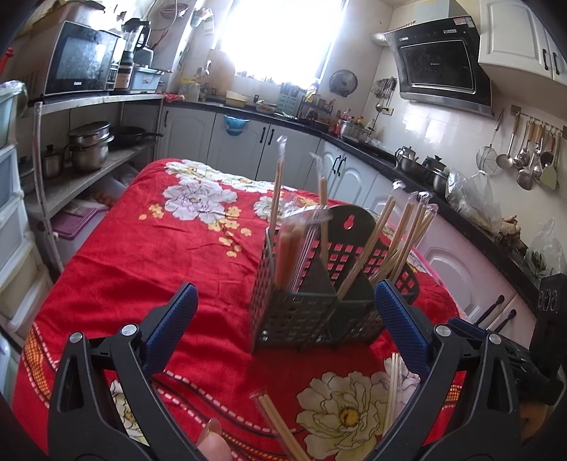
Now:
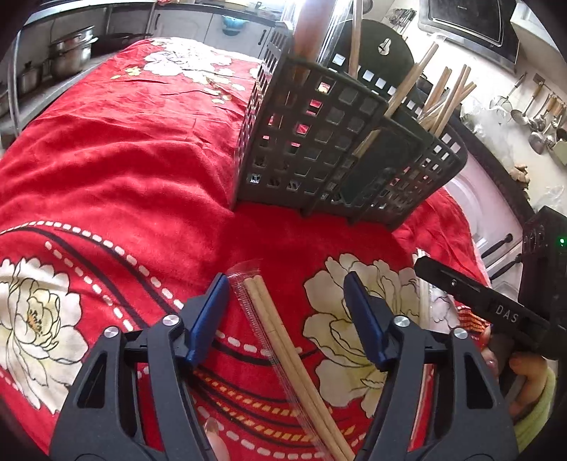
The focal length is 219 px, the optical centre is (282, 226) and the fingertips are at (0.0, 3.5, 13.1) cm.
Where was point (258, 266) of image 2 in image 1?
[266, 389]
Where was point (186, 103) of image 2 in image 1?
[207, 260]
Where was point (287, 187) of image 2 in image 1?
[285, 339]
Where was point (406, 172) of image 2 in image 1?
[367, 317]
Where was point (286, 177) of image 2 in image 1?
[284, 336]
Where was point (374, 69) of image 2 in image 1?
[342, 240]
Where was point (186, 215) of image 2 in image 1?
[224, 360]
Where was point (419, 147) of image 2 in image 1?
[371, 305]
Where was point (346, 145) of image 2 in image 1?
[318, 318]
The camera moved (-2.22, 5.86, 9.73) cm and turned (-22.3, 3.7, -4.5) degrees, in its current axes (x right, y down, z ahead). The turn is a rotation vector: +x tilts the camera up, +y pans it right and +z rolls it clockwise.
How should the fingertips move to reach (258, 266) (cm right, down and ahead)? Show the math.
Same point in image 1: (266, 389)
Lens distortion: too large to triangulate
Depth: about 12.6 cm
Right of the camera = (x - centre x) * depth / focal length = (258 - 282) * 12.6 / 219 = -1.4 cm
Down from the camera = (y - centre y) * depth / focal length = (266 - 226) * 12.6 / 219 = 2.3 cm
Offset = (right, down, depth) - fingertips = (-1.4, 2.3, 12.6) - (0.0, 3.5, 13.1) = (-1.4, -1.2, -0.5) cm
Between the fingers? maybe
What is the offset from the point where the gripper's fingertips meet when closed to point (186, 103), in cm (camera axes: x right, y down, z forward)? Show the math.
Same point in image 1: (207, 260)
Lens distortion: too large to triangulate
Depth: about 20.1 cm
Right of the camera: about -10.9 cm
Down from the camera: about -13.9 cm
Offset = (right, down, depth) - fingertips = (-10.9, -13.9, 20.1) - (0.0, 3.5, 13.1) = (-10.9, -17.4, 7.0) cm
Between the fingers? no
